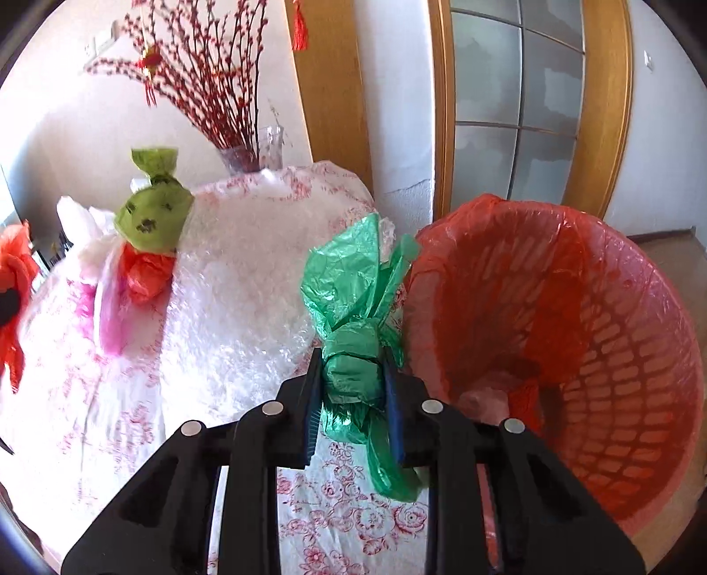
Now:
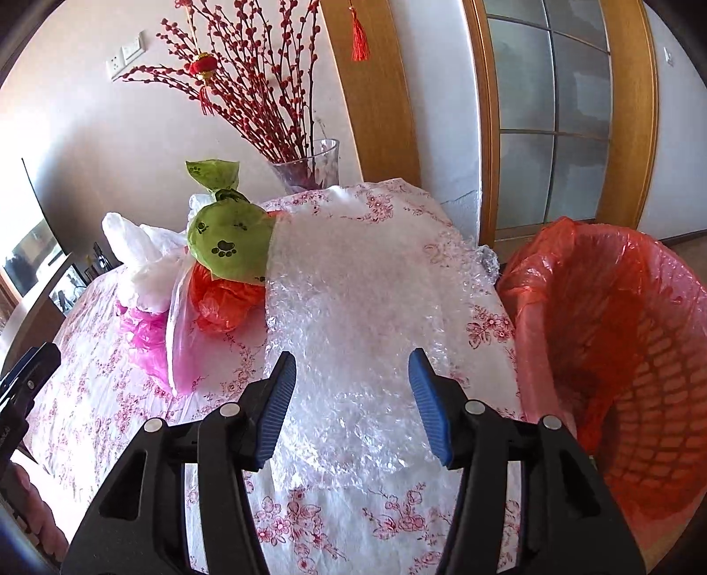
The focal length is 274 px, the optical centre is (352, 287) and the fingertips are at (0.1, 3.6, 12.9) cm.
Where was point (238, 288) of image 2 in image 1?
[157, 260]
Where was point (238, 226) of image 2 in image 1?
[164, 206]
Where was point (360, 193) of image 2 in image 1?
[286, 176]
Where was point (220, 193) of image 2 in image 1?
[155, 178]
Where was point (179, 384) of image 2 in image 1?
[106, 346]
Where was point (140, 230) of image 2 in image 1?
[87, 212]
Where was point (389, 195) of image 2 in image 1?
[310, 177]
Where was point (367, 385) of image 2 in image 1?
[242, 343]
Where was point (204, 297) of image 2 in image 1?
[131, 270]
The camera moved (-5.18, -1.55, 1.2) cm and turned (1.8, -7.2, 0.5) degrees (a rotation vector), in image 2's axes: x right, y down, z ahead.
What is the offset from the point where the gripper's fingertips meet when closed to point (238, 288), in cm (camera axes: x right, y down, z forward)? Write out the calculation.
Match in image 1: (157, 260)
Lens distortion: too large to triangulate
Estimated depth: about 18.3 cm
Right of the camera: about -8.1 cm
Down from the camera: about 0.1 cm
From the fingertips = (right, down, depth) - fingertips = (-8.1, 0.1, 18.3) - (0.1, 3.6, 12.9) = (-8.2, -3.5, 5.4) cm
Would the fingertips close on that exact spot? no
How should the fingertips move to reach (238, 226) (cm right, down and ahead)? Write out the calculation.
Match in image 1: (164, 206)
Lens distortion: too large to triangulate
Estimated depth: about 20.0 cm
Right of the camera: about -9.1 cm
Down from the camera: about -4.8 cm
From the fingertips = (right, down, depth) - fingertips = (-9.1, -4.8, 20.0) - (0.1, 3.6, 12.9) = (-9.2, -8.4, 7.1) cm
Would the fingertips close on that exact spot? no
